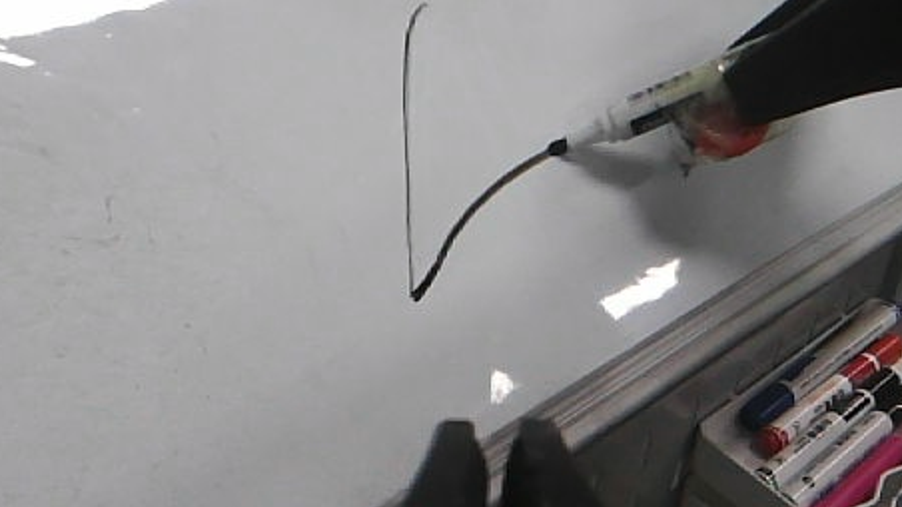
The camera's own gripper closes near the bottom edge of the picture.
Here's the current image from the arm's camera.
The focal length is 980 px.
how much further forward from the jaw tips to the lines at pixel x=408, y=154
20.5 cm

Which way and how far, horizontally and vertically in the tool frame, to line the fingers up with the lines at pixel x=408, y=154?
left 2.6 cm and down 2.2 cm

